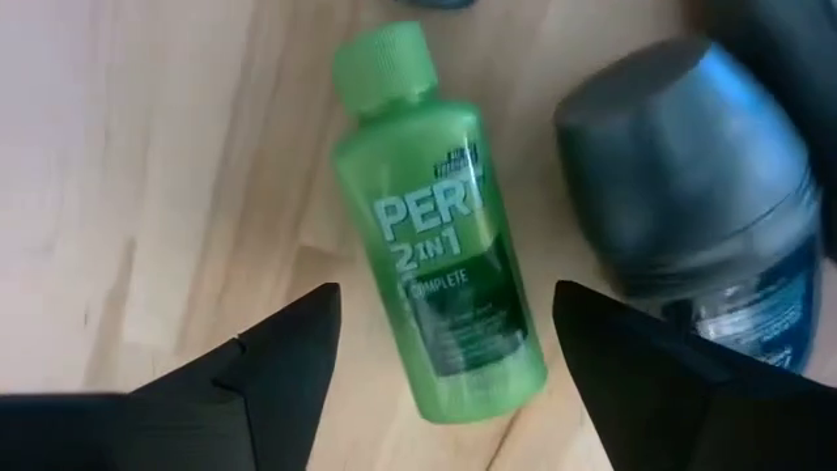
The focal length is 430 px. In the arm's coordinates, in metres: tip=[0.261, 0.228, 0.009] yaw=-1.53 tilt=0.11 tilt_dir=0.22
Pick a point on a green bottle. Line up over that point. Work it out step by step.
Green bottle: pixel (438, 263)
Spot straight below the gripper: (458, 308)
Error right in the image ≈ -0.005 m
Error up in the image ≈ 0.017 m
Image right, in the arm's axes = (cos(yaw), sin(yaw)) = (cos(-1.53), sin(-1.53)) = (0.041, -0.999)
Image up, in the arm's axes = (-sin(yaw), cos(yaw)) = (0.999, 0.041)
Move = error right · image right + error up · image up = -0.005 · (0.041, -0.999) + 0.017 · (0.999, 0.041) = (0.017, 0.006) m
New position = tip + move = (0.261, 0.228) + (0.017, 0.006) = (0.278, 0.234) m
Distance to move = √(0.017² + 0.006²) = 0.018 m
Already lined up (within 0.02 m)? 0.018 < 0.02, so yes
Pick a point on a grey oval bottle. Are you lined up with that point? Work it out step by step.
Grey oval bottle: pixel (687, 196)
Spot straight below the gripper: (458, 308)
Error right in the image ≈ 0.043 m
Error up in the image ≈ 0.032 m
Image right, in the arm's axes = (cos(yaw), sin(yaw)) = (cos(-1.53), sin(-1.53)) = (0.041, -0.999)
Image up, in the arm's axes = (-sin(yaw), cos(yaw)) = (0.999, 0.041)
Move = error right · image right + error up · image up = 0.043 · (0.041, -0.999) + 0.032 · (0.999, 0.041) = (0.034, -0.042) m
New position = tip + move = (0.261, 0.228) + (0.034, -0.042) = (0.295, 0.186) m
Distance to move = √(0.034² + (-0.042)²) = 0.054 m
Lined up (within 0.02 m)? 0.054 ≥ 0.02, so no
